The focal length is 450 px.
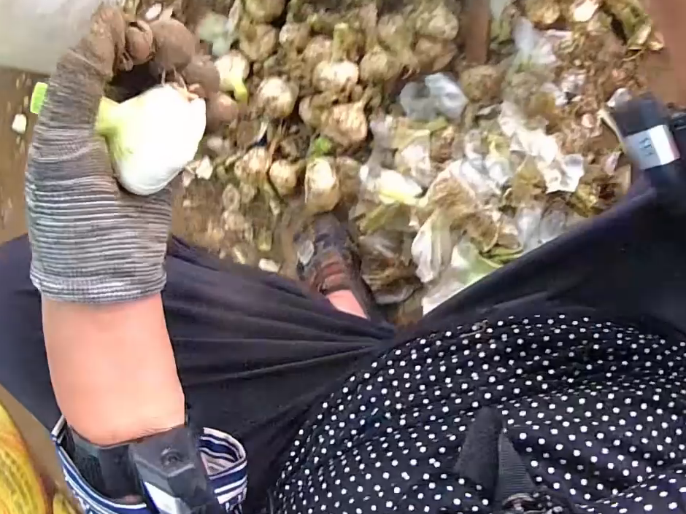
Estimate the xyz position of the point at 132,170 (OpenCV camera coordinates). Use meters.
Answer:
(-0.089, -0.035, 0.170)

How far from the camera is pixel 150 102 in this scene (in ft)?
0.560

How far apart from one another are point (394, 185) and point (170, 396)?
35.2 cm

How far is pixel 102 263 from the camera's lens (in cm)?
17.8

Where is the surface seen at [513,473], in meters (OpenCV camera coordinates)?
(0.074, 0.098, 0.174)

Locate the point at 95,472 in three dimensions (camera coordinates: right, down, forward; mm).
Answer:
(-138, 114, 195)

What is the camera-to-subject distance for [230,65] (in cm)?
55.9

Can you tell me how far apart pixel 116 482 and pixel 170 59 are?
21.2 centimetres

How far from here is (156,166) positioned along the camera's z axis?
17.1cm

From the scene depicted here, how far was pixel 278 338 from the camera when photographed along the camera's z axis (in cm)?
30.0

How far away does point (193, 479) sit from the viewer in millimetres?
180

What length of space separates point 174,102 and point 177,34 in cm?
3.1

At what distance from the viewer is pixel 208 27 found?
0.599m

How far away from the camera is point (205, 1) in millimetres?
596

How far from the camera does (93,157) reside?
162 millimetres
